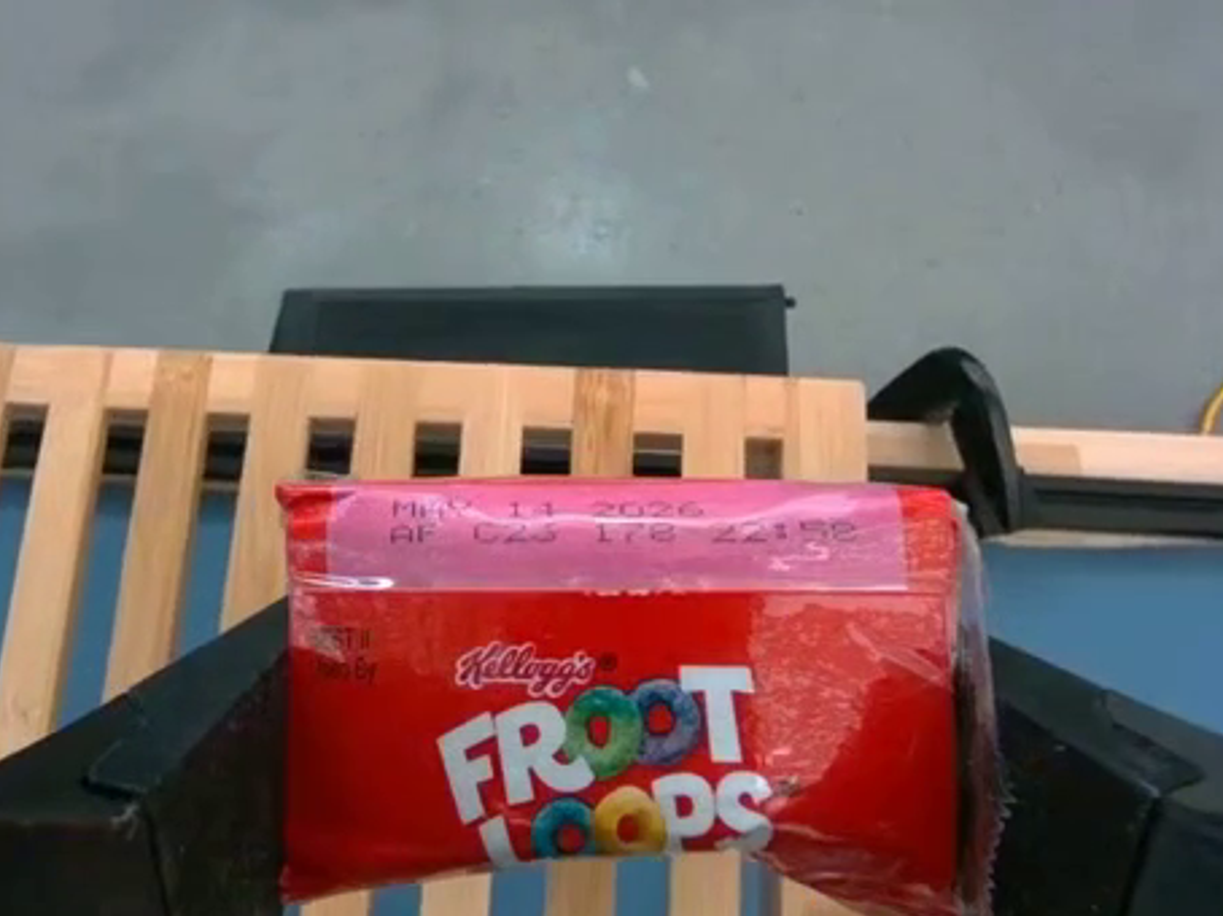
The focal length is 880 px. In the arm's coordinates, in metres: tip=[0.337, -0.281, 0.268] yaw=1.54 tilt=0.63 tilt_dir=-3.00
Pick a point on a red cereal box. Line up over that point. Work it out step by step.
Red cereal box: pixel (631, 707)
Spot straight below the gripper: (609, 626)
Offset right in the picture ≈ 0.003 m
Offset up in the picture ≈ -0.010 m
Picture right, in the arm's axes = (cos(yaw), sin(yaw)) = (cos(1.54), sin(1.54)) = (0.031, 1.000)
Picture up, in the arm's axes = (-sin(yaw), cos(yaw)) = (-1.000, 0.031)
Move = offset right × picture right + offset up × picture up = 0.003 × (0.031, 1.000) + (-0.010) × (-1.000, 0.031) = (0.010, 0.003) m
Goal = tip + move = (0.337, -0.281) + (0.010, 0.003) = (0.347, -0.278) m
Distance to move = √(0.010² + 0.003²) = 0.010 m
Lined up already (within 0.02 m)? 0.010 < 0.02, so yes
